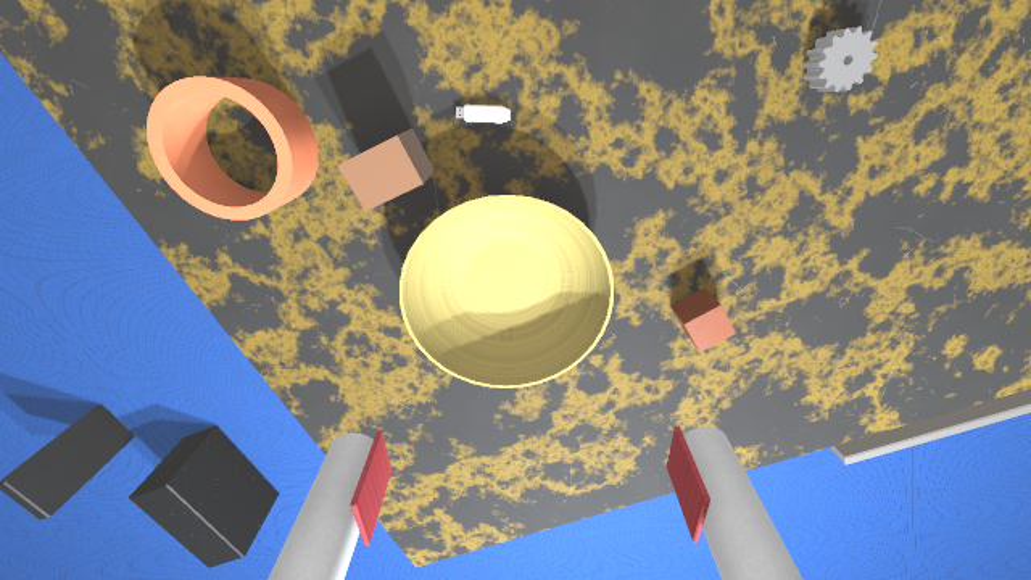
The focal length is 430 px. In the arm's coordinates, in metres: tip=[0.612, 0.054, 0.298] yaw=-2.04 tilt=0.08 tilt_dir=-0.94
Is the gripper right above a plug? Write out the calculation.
Plug: at (484, 113)
Spot straight below the gripper: (510, 203)
Offset right in the image ≈ -0.017 m
Offset up in the image ≈ 0.065 m
Image right, in the arm's axes = (cos(yaw), sin(yaw)) = (cos(-2.04), sin(-2.04)) = (-0.452, -0.892)
Image up, in the arm's axes = (-sin(yaw), cos(yaw)) = (0.892, -0.452)
Move = offset right × image right + offset up × image up = -0.017 × (-0.452, -0.892) + 0.065 × (0.892, -0.452) = (0.066, -0.014) m
Target = tip + move = (0.612, 0.054) + (0.066, -0.014) = (0.678, 0.040) m
Distance to move = √(0.066² + (-0.014)²) = 0.067 m
Lined up (within 0.02 m)? 0.067 ≥ 0.02, so no
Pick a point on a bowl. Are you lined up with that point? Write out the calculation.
Bowl: at (506, 290)
Spot straight below the gripper: (510, 203)
Offset right in the image ≈ -0.005 m
Offset up in the image ≈ -0.087 m
Image right, in the arm's axes = (cos(yaw), sin(yaw)) = (cos(-2.04), sin(-2.04)) = (-0.452, -0.892)
Image up, in the arm's axes = (-sin(yaw), cos(yaw)) = (0.892, -0.452)
Move = offset right × image right + offset up × image up = -0.005 × (-0.452, -0.892) + (-0.087) × (0.892, -0.452) = (-0.075, 0.044) m
Target = tip + move = (0.612, 0.054) + (-0.075, 0.044) = (0.537, 0.098) m
Distance to move = √((-0.075)² + 0.044²) = 0.087 m
Lined up (within 0.02 m)? 0.087 ≥ 0.02, so no
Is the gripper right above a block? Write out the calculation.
Block: at (387, 169)
Spot straight below the gripper: (510, 203)
Offset right in the image ≈ -0.084 m
Offset up in the image ≈ 0.034 m
Image right, in the arm's axes = (cos(yaw), sin(yaw)) = (cos(-2.04), sin(-2.04)) = (-0.452, -0.892)
Image up, in the arm's axes = (-sin(yaw), cos(yaw)) = (0.892, -0.452)
Move = offset right × image right + offset up × image up = -0.084 × (-0.452, -0.892) + 0.034 × (0.892, -0.452) = (0.068, 0.060) m
Target = tip + move = (0.612, 0.054) + (0.068, 0.060) = (0.680, 0.114) m
Distance to move = √(0.068² + 0.060²) = 0.091 m
Lined up (within 0.02 m)? 0.091 ≥ 0.02, so no
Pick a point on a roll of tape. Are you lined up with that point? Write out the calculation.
Roll of tape: at (195, 158)
Spot straight below the gripper: (510, 203)
Offset right in the image ≈ -0.237 m
Offset up in the image ≈ 0.041 m
Image right, in the arm's axes = (cos(yaw), sin(yaw)) = (cos(-2.04), sin(-2.04)) = (-0.452, -0.892)
Image up, in the arm's axes = (-sin(yaw), cos(yaw)) = (0.892, -0.452)
Move = offset right × image right + offset up × image up = -0.237 × (-0.452, -0.892) + 0.041 × (0.892, -0.452) = (0.144, 0.193) m
Target = tip + move = (0.612, 0.054) + (0.144, 0.193) = (0.756, 0.247) m
Distance to move = √(0.144² + 0.193²) = 0.241 m
Lined up (within 0.02 m)? 0.241 ≥ 0.02, so no
